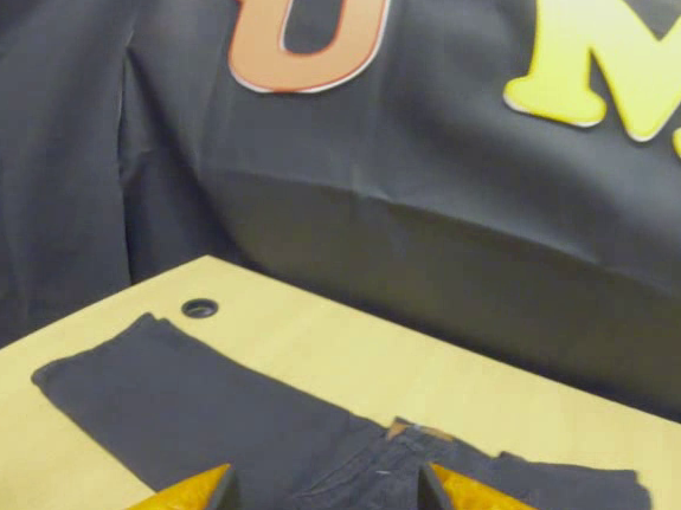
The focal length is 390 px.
**Question:** Find the distance between the cuffs at (129, 356) and the camera. Roughly is fine. Say it as you would aloud.
**Answer:** Fifteen inches.

**Question:** Could you tell me how far apart the spot at pixel (633, 211) and the cuffs at (129, 356) really are? Roughly is fine. Say it as you would aloud.
**Answer:** Twenty-five inches.

**Question:** how far is the spot at pixel (140, 355) from the spot at pixel (638, 342) in real life
Roughly is fine. Say it as you would aloud.
**Answer:** Twenty-five inches.

**Question:** What's the depth of the spot at pixel (140, 355) in this frame? Roughly is fine. Say it as you would aloud.
**Answer:** Fifteen inches.

**Question:** Could you tell me how far apart the spot at pixel (637, 370) and the spot at pixel (216, 302) really are? Roughly is fine. Say it as you would aloud.
**Answer:** Twenty-five inches.

